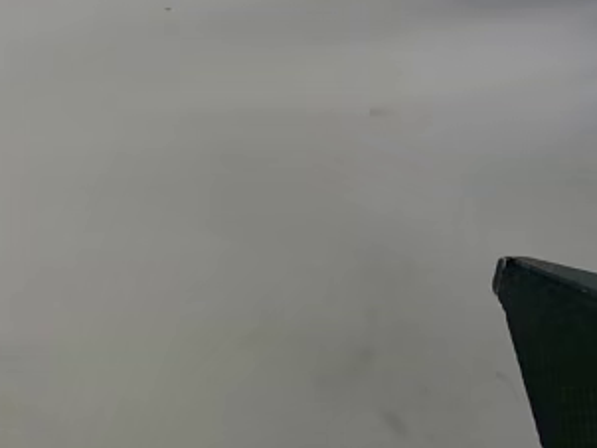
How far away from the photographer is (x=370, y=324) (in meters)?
0.167

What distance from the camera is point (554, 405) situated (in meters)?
0.093

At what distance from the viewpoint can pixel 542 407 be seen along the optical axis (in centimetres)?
9.5

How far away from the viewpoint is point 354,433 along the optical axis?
143mm

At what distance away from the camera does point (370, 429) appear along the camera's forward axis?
0.471ft

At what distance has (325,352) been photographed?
162mm

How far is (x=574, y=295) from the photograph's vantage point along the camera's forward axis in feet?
0.294

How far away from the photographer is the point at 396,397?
0.150 m

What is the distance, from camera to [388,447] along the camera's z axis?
138mm
